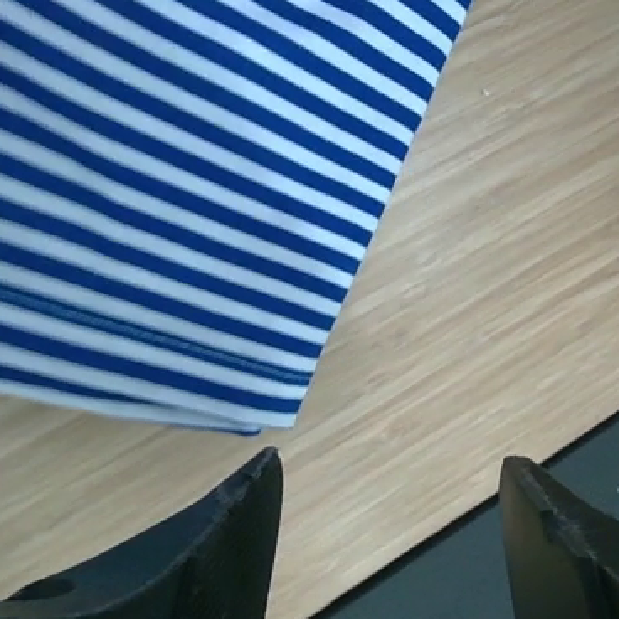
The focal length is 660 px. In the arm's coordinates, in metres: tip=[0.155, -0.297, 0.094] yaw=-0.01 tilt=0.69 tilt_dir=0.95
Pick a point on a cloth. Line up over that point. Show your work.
Cloth: pixel (133, 177)
Spot straight below the gripper: (294, 371)
Offset right in the image: about -0.042 m
Offset up in the image: about 0.062 m
Image right, in the arm's axes = (cos(yaw), sin(yaw)) = (cos(-0.01), sin(-0.01)) = (1.000, -0.010)
Image up, in the arm's axes = (-sin(yaw), cos(yaw)) = (0.010, 1.000)
Move = offset right * image right + offset up * image up = -0.042 * (1.000, -0.010) + 0.062 * (0.010, 1.000) = (-0.041, 0.062) m
Target = tip + move = (0.155, -0.297) + (-0.041, 0.062) = (0.114, -0.235) m
Length of the move = sqrt((-0.041)^2 + 0.062^2) = 0.074 m
Lined up before the move (within 0.02 m)? 0.074 >= 0.02, so no
